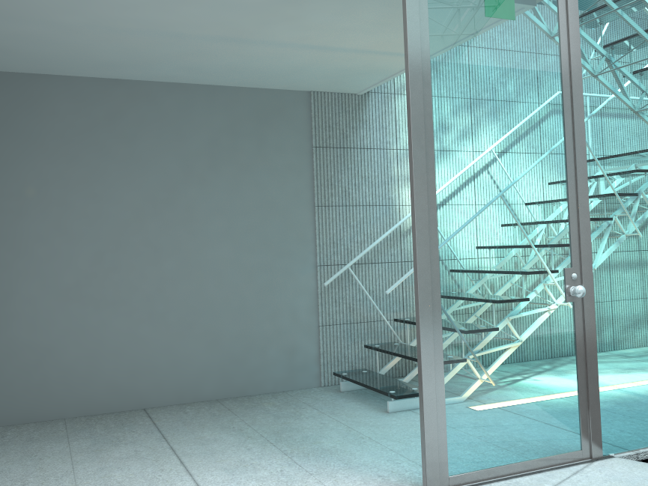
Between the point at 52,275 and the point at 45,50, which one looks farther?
the point at 52,275

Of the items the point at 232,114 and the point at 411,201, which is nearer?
the point at 411,201

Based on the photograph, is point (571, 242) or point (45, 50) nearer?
point (571, 242)

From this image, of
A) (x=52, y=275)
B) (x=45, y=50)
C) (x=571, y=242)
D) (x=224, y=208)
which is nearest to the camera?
(x=571, y=242)

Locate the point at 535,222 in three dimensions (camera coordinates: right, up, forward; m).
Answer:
(0.87, 0.08, 2.74)

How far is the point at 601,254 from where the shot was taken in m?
2.88

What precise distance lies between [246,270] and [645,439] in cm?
243

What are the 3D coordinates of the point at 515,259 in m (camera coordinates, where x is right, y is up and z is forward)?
(0.78, -0.07, 2.70)

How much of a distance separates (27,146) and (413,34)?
7.97ft

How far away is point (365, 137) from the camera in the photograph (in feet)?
15.2

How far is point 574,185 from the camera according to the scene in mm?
2827

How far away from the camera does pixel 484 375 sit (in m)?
2.62

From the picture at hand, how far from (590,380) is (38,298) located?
2.94 m

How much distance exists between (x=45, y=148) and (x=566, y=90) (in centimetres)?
285

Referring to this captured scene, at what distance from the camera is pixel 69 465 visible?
2990 mm

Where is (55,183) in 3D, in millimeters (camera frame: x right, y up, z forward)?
(-1566, 346, 3856)

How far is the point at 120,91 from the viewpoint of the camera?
401cm

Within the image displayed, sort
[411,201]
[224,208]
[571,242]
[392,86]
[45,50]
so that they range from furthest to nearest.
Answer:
1. [392,86]
2. [224,208]
3. [45,50]
4. [571,242]
5. [411,201]

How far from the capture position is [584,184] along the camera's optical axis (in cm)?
284

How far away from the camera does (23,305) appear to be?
3.78 metres

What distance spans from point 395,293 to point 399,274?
14 cm

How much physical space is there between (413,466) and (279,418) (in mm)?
1062

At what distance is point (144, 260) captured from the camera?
4044 millimetres
